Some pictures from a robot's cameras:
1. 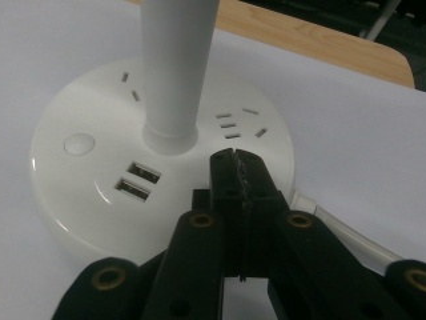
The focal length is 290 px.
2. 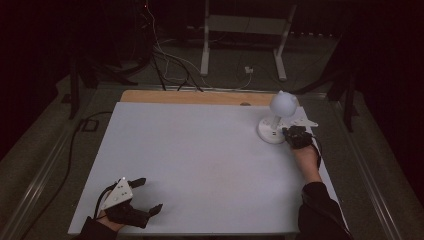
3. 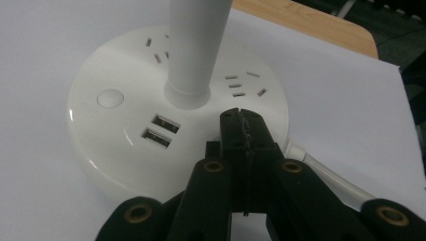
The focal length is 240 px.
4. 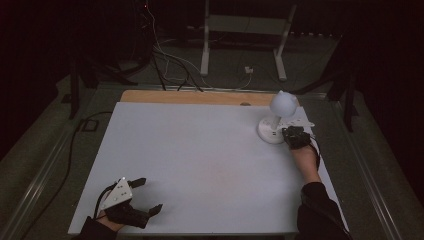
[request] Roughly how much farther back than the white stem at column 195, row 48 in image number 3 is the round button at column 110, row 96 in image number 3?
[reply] 2.4 centimeters
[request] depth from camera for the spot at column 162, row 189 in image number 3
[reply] 9.7 centimeters
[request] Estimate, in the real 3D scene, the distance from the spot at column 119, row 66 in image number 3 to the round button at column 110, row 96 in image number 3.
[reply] 2.1 centimeters
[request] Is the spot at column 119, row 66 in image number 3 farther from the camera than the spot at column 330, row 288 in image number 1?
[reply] yes
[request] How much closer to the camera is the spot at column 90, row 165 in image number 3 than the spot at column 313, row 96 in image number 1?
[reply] 11.0 centimeters
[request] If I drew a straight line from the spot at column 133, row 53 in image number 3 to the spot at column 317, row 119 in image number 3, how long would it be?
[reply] 13.5 centimeters
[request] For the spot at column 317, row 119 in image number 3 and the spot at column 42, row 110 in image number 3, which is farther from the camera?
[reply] the spot at column 317, row 119 in image number 3
